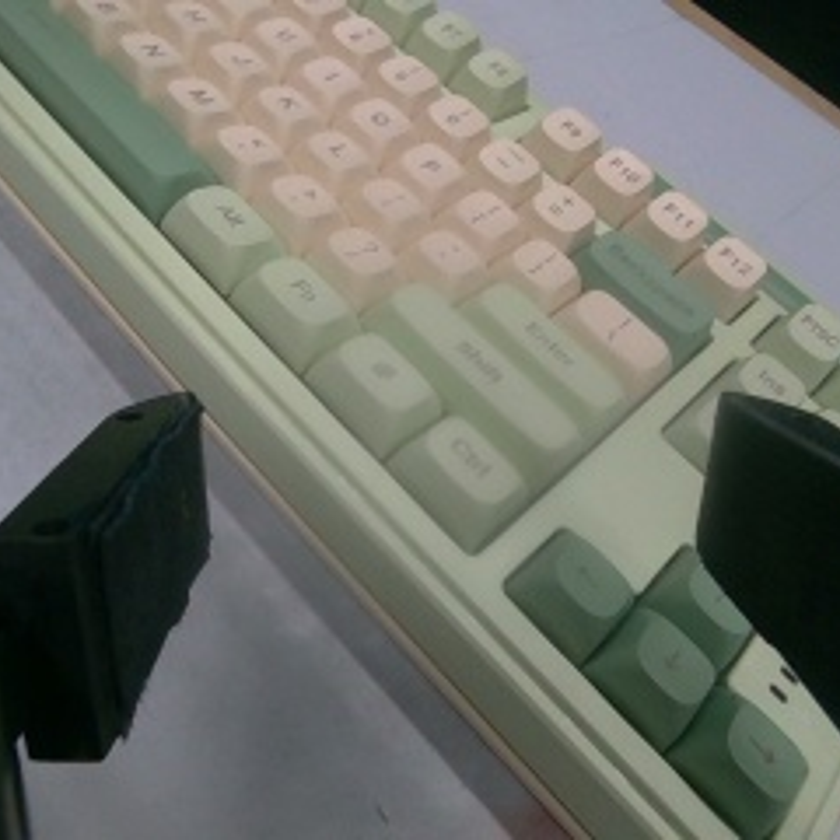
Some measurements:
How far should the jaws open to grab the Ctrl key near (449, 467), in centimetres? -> about 2.1 cm
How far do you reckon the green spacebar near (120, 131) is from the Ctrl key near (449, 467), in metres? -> about 0.101 m
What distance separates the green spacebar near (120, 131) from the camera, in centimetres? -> about 16.2 cm
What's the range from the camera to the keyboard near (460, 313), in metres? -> about 0.165 m
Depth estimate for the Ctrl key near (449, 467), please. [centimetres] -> about 13.6 cm
